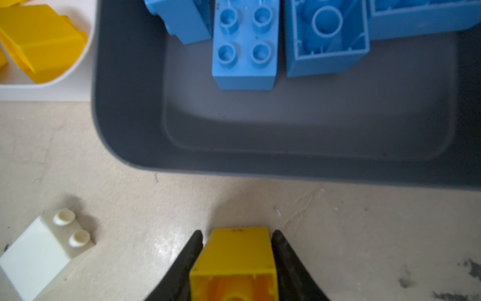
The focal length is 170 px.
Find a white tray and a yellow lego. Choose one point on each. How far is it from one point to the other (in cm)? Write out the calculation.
White tray: pixel (71, 88), depth ~ 8.0 cm
Yellow lego: pixel (233, 272), depth ~ 6.1 cm
Difference in the image plane ~ 10.3 cm
Depth difference = 8.0 - 6.1 = 1.9 cm
Distance = sqrt(difference in the image plane**2 + depth difference**2) = sqrt(10.3**2 + 1.9**2) = 10.5 cm
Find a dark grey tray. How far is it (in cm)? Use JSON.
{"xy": [384, 121], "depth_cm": 9.5}
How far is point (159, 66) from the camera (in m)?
0.103
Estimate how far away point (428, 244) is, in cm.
9.3
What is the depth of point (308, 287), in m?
0.060
